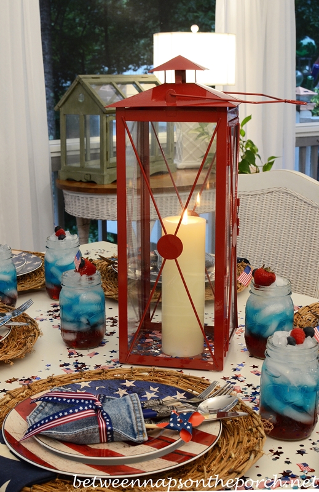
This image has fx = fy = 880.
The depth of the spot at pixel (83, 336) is five feet.
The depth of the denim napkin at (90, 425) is four feet.
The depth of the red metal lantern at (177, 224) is five feet.
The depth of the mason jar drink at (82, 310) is five feet.
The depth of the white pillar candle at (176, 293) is five feet.
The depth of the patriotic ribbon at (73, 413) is four feet.
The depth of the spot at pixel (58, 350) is five feet.
